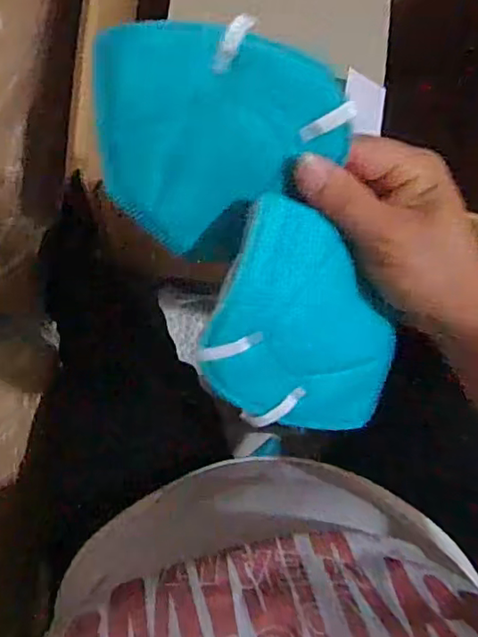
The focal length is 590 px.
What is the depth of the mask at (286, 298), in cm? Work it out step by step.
Edge pixels: (288, 196), (288, 427)
True span ≈ 12.0 cm
Span in the image = 427 - 196 = 231 px
Distance from the camera = focal length · true span / span in the image = 590 · 12.0 / 231 = 30.6 cm
